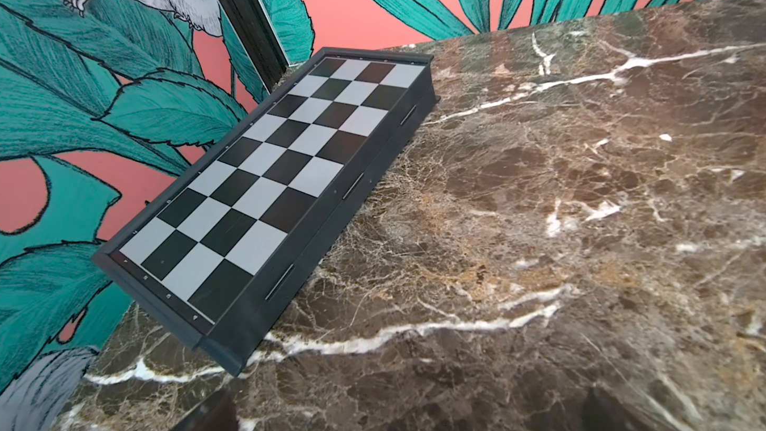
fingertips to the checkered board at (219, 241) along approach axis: 0.117 metres
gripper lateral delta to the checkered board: 0.110 metres to the left
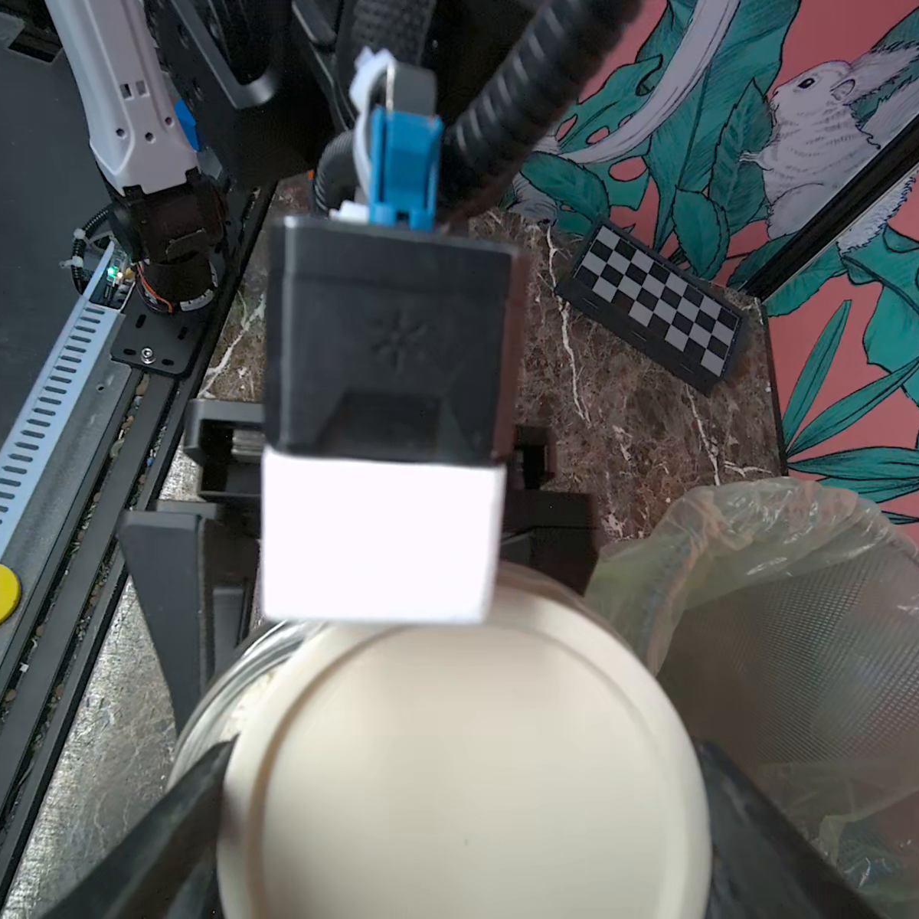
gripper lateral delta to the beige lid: 0.001 metres to the right
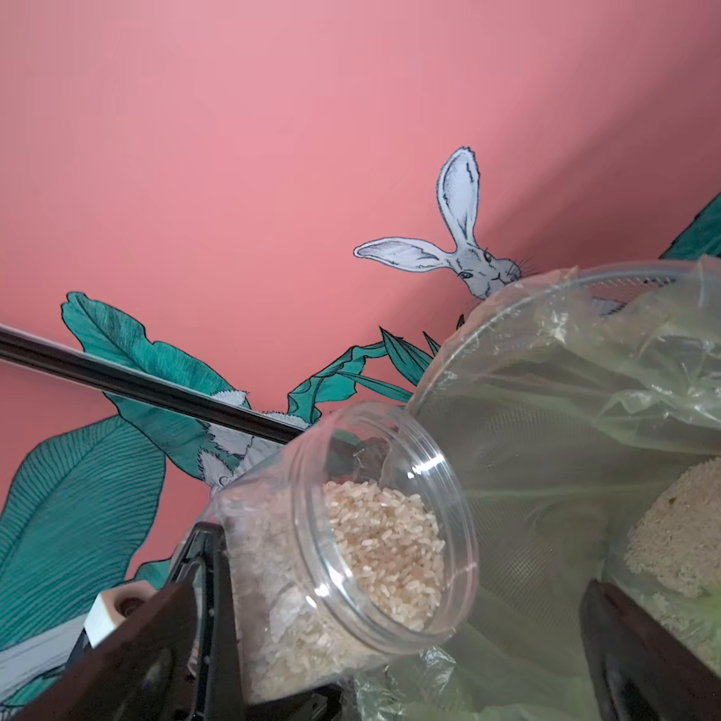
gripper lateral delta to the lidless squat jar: 0.027 metres to the left
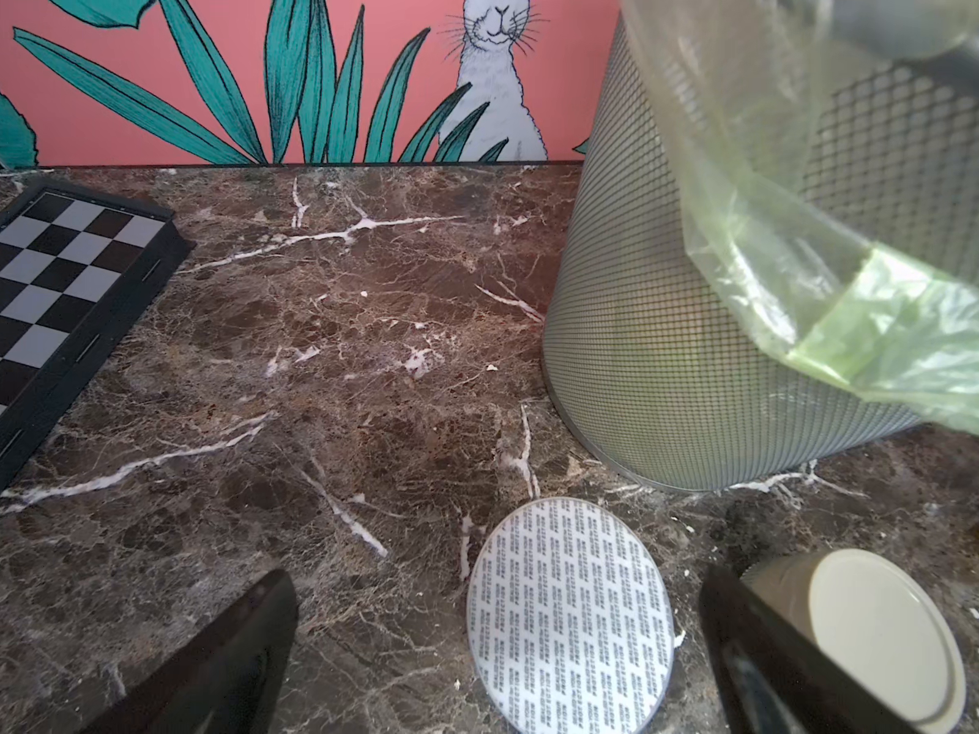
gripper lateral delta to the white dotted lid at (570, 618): 0.031 metres to the right
